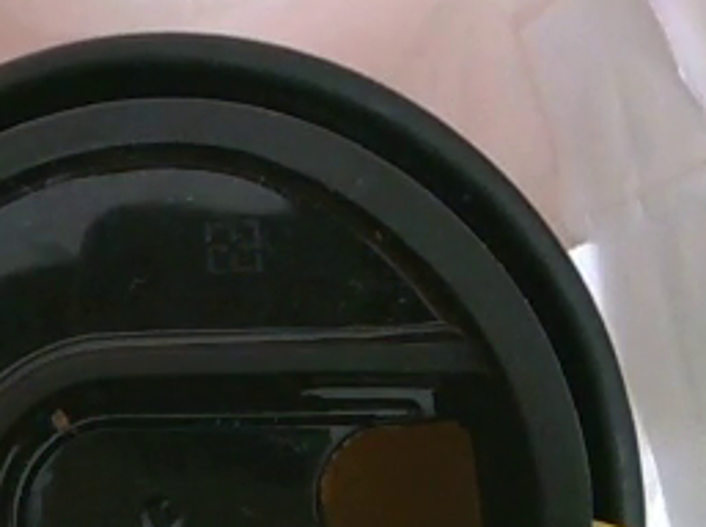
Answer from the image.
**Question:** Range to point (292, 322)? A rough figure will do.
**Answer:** 9 centimetres

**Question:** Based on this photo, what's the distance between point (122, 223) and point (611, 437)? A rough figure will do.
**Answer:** 4 centimetres

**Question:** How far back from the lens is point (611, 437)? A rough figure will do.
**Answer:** 10 centimetres

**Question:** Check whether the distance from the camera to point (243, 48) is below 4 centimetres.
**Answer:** No

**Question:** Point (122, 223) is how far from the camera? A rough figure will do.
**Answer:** 9 centimetres

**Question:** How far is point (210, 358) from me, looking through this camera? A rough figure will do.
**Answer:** 9 centimetres

